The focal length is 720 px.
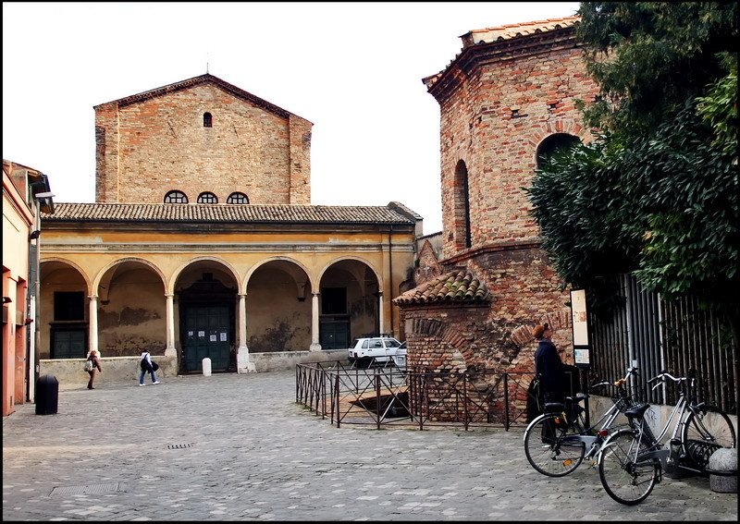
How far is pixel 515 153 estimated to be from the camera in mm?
12898

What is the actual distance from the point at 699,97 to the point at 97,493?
24.2 feet

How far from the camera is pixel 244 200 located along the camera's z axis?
34469 millimetres

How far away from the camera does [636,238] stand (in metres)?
8.75

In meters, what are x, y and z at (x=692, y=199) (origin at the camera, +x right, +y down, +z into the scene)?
(3.13, -0.61, 7.03)

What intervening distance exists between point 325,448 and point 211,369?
20375mm

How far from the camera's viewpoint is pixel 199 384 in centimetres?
2348

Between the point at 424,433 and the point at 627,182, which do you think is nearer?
the point at 627,182

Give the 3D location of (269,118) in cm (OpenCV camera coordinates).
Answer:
(-486, -694, 3506)

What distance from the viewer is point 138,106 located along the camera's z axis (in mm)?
33250

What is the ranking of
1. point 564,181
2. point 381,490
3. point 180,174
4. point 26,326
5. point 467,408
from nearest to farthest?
point 381,490 < point 564,181 < point 467,408 < point 26,326 < point 180,174

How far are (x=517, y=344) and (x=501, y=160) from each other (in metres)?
3.28

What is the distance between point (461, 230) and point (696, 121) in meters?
7.18

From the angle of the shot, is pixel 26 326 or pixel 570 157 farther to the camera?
pixel 26 326

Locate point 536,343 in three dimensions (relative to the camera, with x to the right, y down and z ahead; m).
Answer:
(2.84, 1.39, 12.41)

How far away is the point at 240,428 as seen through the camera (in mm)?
13031

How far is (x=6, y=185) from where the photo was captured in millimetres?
14688

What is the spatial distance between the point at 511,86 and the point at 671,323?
5.85 m

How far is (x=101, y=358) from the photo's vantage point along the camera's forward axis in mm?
27219

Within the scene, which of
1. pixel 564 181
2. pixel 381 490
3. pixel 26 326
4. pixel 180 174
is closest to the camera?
pixel 381 490

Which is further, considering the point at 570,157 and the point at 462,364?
the point at 462,364

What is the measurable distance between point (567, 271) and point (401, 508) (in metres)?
4.79

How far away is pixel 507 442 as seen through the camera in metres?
10.2
